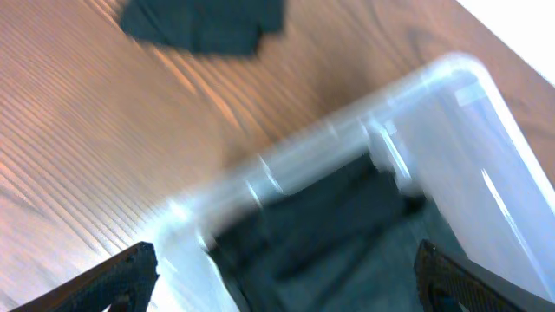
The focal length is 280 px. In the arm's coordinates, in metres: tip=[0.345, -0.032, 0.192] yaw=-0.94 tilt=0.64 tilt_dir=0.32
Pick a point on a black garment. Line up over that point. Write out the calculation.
Black garment: pixel (329, 234)
Going straight down, the gripper lands at: (233, 216)
Error right in the image ≈ 0.094 m
Error up in the image ≈ -0.015 m
Image right, in the arm's axes = (cos(yaw), sin(yaw)) = (cos(-0.94), sin(-0.94)) = (0.590, -0.808)
Image up, in the arm's axes = (-sin(yaw), cos(yaw)) = (0.808, 0.590)
Move = error right · image right + error up · image up = 0.094 · (0.590, -0.808) + (-0.015) · (0.808, 0.590) = (0.043, -0.085) m
New position = tip + move = (0.345, -0.032) + (0.043, -0.085) = (0.388, -0.117) m
Distance to move = √(0.043² + (-0.085)²) = 0.095 m
Lined up before the move (within 0.02 m)? 0.095 ≥ 0.02, so no
